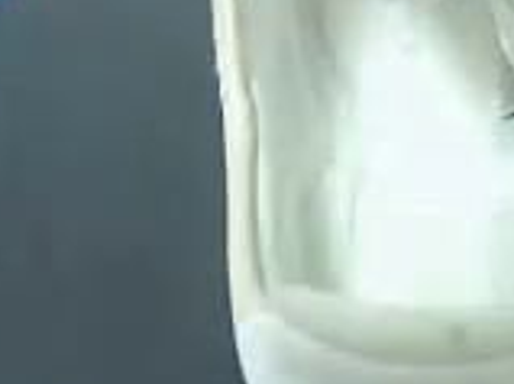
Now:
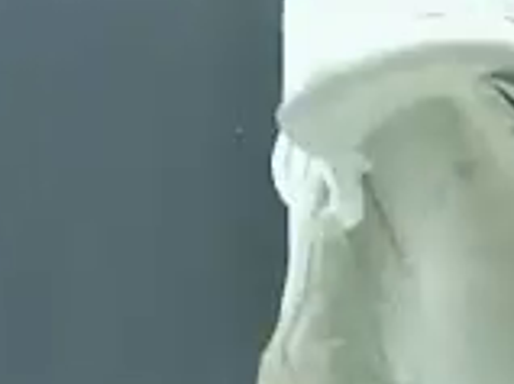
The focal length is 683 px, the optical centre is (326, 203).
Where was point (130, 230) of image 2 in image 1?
[132, 127]
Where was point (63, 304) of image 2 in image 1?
[59, 184]
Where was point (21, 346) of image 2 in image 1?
[11, 219]
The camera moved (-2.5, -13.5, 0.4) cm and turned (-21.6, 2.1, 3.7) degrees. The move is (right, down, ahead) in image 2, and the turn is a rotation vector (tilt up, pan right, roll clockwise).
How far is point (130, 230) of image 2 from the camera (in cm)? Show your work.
Match in image 1: (132, 127)
Lens distortion: too large to triangulate
Depth by eye ≈ 23.9 cm
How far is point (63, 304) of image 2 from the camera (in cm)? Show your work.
Match in image 1: (59, 184)
Lens distortion: too large to triangulate
Depth by eye ≈ 23.8 cm
